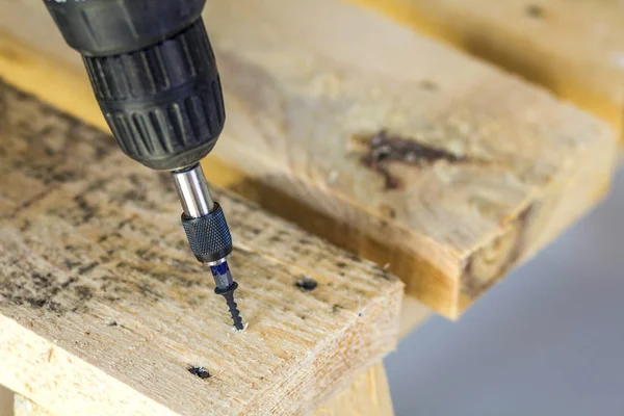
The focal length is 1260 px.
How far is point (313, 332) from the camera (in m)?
0.444
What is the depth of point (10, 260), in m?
0.476
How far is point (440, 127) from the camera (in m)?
0.549
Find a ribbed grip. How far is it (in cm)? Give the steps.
Position in the image: (162, 99)
Opposite edges: (140, 50), (190, 163)
Span in pixels = √((190 − 140)² + (163 − 50)²) = 124 px
True span ≈ 3.9 cm
Depth = focal length × true span / span in pixels = 1260 × 3.9 / 124 = 39.6 cm
